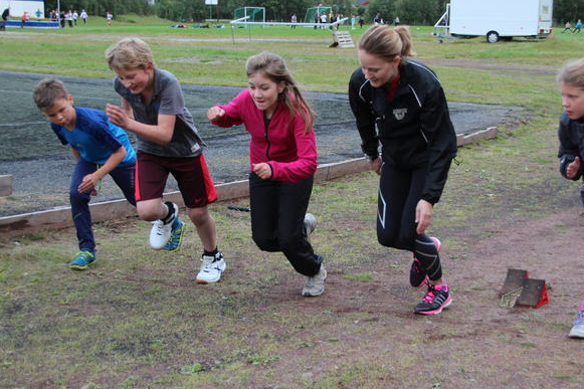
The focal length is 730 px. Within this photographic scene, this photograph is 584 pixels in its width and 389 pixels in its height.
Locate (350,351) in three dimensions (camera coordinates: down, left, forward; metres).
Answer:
(0.89, -0.33, 4.12)

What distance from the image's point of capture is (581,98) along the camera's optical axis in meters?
4.24

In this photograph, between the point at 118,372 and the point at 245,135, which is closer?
the point at 118,372

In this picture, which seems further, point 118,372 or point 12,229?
point 12,229

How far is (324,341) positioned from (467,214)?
157 inches

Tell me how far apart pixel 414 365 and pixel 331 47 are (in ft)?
128

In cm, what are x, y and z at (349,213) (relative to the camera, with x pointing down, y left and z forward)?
(20, -61, 778)

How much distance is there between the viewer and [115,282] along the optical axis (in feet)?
17.7

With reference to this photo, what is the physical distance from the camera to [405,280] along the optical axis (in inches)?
221

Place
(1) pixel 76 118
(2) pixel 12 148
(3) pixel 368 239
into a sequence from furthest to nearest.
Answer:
(2) pixel 12 148 → (3) pixel 368 239 → (1) pixel 76 118

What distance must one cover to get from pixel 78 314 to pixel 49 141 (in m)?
7.58

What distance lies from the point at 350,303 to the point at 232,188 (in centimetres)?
341

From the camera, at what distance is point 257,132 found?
4.92m

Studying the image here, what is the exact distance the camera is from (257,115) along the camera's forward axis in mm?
4870

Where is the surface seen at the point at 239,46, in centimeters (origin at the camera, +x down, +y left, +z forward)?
(-801, 282, 4003)

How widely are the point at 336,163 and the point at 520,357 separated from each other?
5.87m

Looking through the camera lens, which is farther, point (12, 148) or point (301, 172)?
point (12, 148)

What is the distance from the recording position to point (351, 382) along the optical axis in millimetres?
3702

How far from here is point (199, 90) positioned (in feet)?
61.6

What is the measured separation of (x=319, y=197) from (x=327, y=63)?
21675 mm

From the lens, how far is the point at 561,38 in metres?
56.4

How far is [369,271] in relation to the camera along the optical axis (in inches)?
229

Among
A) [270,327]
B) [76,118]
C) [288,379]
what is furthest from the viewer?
[76,118]
